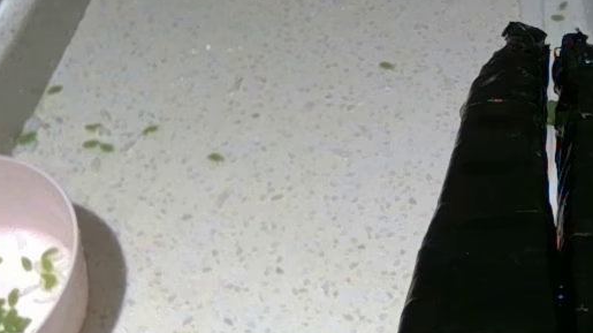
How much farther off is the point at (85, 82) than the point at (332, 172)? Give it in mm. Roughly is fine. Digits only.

65

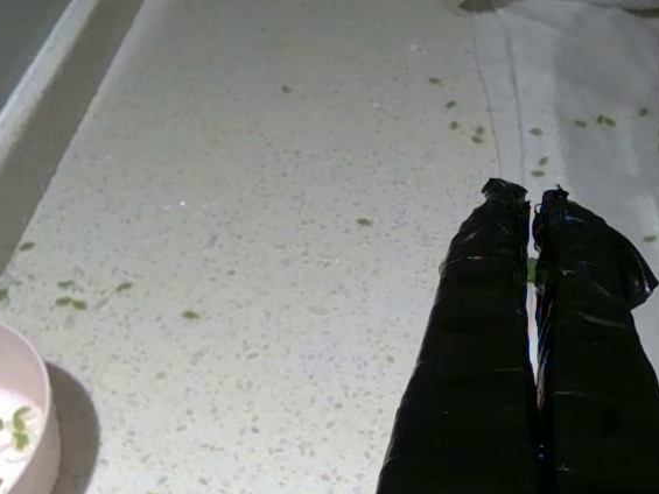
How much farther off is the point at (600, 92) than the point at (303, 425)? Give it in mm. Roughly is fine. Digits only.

138

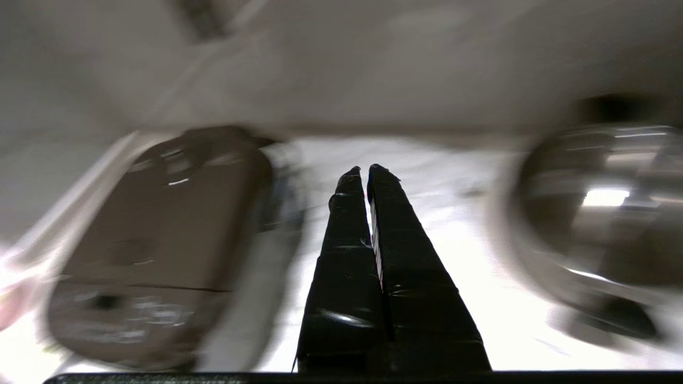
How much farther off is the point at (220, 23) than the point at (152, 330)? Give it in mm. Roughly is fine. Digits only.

268

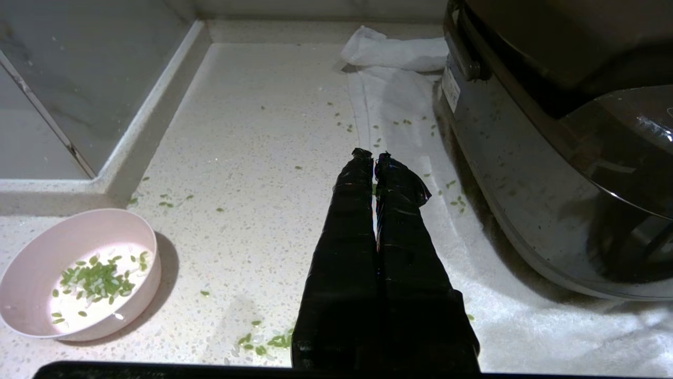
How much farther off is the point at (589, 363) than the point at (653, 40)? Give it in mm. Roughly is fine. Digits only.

61

